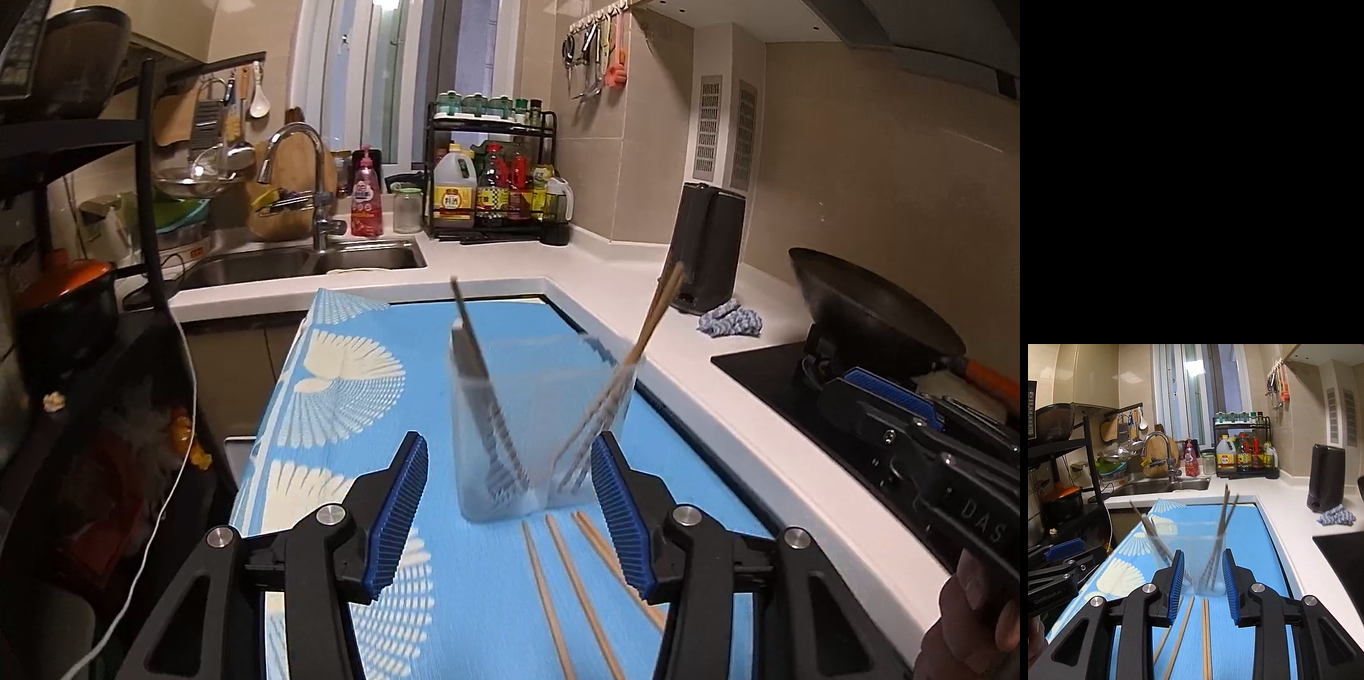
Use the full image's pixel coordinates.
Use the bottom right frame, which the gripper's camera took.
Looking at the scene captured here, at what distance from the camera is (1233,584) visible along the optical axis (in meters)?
0.084

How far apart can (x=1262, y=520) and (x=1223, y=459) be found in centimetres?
61.2

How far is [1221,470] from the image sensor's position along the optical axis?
3.780 feet

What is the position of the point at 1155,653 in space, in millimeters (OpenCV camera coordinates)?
(-74, 246, 228)

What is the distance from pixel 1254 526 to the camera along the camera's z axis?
2.014ft

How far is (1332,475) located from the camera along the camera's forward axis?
0.458 m

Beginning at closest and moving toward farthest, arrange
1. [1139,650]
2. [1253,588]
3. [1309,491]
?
[1139,650], [1253,588], [1309,491]

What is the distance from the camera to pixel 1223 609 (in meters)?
0.313

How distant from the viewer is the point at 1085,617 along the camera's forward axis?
55mm

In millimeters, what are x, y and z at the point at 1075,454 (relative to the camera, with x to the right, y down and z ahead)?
(-884, -419, 1012)

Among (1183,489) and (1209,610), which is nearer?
(1209,610)

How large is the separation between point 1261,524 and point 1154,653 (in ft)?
1.782

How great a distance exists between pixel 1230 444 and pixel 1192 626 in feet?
3.567

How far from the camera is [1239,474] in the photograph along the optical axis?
1120 mm

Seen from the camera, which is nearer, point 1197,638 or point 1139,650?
point 1139,650

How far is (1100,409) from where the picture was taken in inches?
42.54

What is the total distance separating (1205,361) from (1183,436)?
72.0 cm

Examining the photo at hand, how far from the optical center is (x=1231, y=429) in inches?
45.68

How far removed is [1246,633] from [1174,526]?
0.254 metres

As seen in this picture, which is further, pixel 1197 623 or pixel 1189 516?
pixel 1189 516

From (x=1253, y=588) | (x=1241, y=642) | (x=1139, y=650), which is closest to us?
(x=1139, y=650)

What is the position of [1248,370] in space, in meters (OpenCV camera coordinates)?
(0.395, -1.100, 0.993)

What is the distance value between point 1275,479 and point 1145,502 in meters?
0.777
